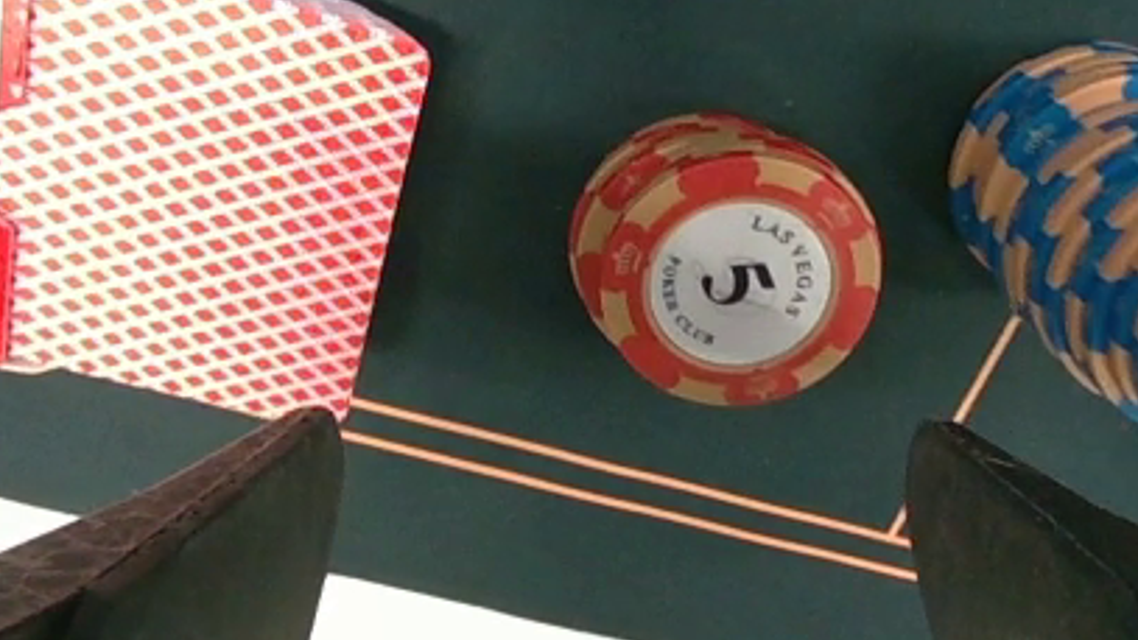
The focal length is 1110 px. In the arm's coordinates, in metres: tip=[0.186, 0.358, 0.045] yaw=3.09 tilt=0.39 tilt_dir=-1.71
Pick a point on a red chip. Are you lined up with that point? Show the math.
Red chip: pixel (728, 258)
Spot straight below the gripper: (622, 378)
Error right in the picture ≈ 0.015 m
Error up in the picture ≈ 0.019 m
Picture right, in the arm's axes = (cos(yaw), sin(yaw)) = (cos(3.09), sin(3.09)) = (-0.999, 0.052)
Picture up, in the arm's axes = (-sin(yaw), cos(yaw)) = (-0.052, -0.999)
Move = error right · picture right + error up · picture up = 0.015 · (-0.999, 0.052) + 0.019 · (-0.052, -0.999) = (-0.016, -0.018) m
Target = tip + move = (0.186, 0.358) + (-0.016, -0.018) = (0.170, 0.340) m
Length of the move = √((-0.016)² + (-0.018)²) = 0.024 m
Lined up (within 0.02 m)? 0.024 ≥ 0.02, so no
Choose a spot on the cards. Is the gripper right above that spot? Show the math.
Cards: pixel (121, 174)
Spot straight below the gripper: (622, 378)
Error right in the picture ≈ -0.068 m
Error up in the picture ≈ 0.032 m
Picture right, in the arm's axes = (cos(yaw), sin(yaw)) = (cos(3.09), sin(3.09)) = (-0.999, 0.052)
Picture up, in the arm's axes = (-sin(yaw), cos(yaw)) = (-0.052, -0.999)
Move = error right · picture right + error up · picture up = -0.068 · (-0.999, 0.052) + 0.032 · (-0.052, -0.999) = (0.066, -0.036) m
Target = tip + move = (0.186, 0.358) + (0.066, -0.036) = (0.252, 0.322) m
Length of the move = √(0.066² + (-0.036)²) = 0.075 m
Lined up (within 0.02 m)? 0.075 ≥ 0.02, so no
